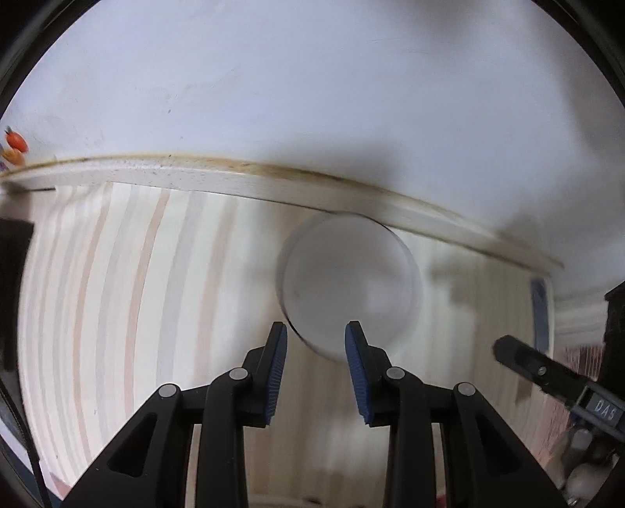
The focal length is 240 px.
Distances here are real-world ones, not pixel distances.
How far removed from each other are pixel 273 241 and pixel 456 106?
192 millimetres

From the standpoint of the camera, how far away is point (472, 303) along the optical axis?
26.3cm

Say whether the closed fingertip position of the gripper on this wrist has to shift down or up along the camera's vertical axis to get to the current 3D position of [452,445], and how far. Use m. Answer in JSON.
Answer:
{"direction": "down", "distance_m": 0.023}

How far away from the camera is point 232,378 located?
75 mm

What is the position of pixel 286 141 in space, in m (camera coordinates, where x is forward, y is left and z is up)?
(0.172, 0.022, 0.098)

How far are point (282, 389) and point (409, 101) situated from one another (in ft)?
0.81

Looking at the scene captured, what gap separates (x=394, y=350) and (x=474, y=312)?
137mm

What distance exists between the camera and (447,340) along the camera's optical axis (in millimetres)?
241

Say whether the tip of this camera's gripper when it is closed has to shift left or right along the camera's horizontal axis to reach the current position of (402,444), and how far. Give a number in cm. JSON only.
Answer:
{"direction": "right", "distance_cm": 2.4}

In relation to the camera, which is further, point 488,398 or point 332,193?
point 488,398

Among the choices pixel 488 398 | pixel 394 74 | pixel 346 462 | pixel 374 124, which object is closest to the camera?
pixel 394 74

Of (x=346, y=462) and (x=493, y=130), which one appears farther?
(x=346, y=462)

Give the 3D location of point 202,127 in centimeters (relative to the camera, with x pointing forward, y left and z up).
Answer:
(15.1, 8.8, 10.8)

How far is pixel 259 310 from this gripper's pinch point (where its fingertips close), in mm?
89

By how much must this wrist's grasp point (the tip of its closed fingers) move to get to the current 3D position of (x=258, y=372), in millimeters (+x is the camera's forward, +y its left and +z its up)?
(-47, 21, -7)

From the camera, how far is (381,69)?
0.324 feet

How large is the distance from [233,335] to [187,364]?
0.173 ft

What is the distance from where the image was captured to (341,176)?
21.1cm

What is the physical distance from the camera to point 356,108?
13.3 centimetres

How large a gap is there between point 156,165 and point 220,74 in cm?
11.9

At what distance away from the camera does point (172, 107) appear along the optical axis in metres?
0.12

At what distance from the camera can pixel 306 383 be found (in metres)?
0.20

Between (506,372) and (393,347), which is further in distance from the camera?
(506,372)

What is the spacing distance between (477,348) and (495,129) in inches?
10.38

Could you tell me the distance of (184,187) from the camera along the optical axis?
0.21 m

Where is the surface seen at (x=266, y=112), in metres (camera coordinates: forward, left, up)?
(0.141, 0.033, 0.106)

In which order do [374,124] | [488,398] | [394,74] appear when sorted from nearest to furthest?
[394,74] → [374,124] → [488,398]
